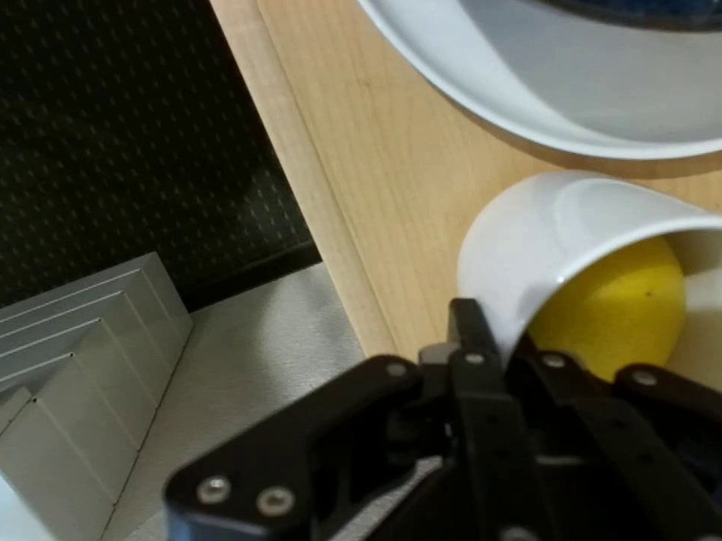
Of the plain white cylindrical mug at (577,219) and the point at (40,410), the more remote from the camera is the point at (40,410).
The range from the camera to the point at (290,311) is 30.7 inches.
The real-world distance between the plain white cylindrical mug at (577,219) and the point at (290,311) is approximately 25.6 inches.
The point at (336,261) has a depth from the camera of 10.5 inches.
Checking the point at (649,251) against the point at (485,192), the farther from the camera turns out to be the point at (485,192).
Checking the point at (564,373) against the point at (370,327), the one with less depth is the point at (564,373).
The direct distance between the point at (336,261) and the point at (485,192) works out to 3.2 inches.
